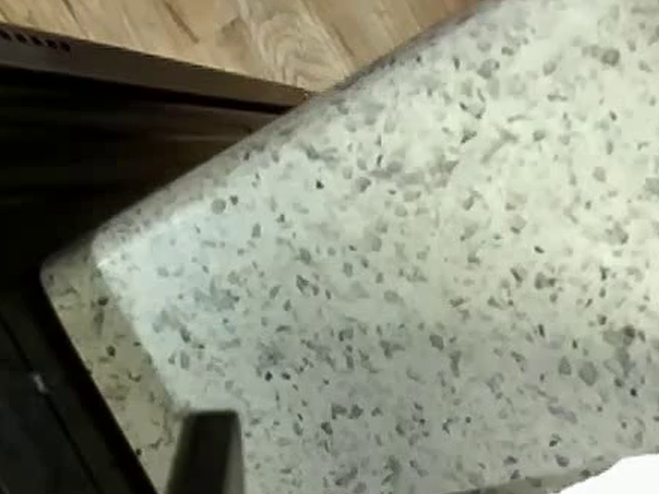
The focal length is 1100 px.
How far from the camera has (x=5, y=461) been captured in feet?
0.894

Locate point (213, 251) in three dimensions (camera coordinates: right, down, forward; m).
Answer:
(-0.032, 0.002, 0.311)

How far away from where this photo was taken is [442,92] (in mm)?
295

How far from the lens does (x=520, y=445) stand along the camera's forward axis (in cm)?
29.8

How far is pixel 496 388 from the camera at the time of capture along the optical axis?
29.8 cm

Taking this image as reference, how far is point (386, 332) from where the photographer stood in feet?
0.993

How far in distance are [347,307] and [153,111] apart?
0.756ft

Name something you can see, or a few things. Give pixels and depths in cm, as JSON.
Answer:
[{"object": "desk", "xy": [605, 213], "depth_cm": 28.9}]

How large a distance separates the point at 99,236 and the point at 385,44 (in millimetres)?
855

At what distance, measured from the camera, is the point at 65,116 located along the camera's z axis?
413 millimetres

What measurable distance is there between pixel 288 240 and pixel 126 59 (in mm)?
239

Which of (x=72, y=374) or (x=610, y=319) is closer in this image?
(x=610, y=319)

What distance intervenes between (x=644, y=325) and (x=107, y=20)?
1.004 m

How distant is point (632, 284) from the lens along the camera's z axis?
0.946 ft

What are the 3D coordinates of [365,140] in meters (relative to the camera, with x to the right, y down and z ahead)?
(0.010, -0.028, 0.300)

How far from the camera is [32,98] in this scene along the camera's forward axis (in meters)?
0.396
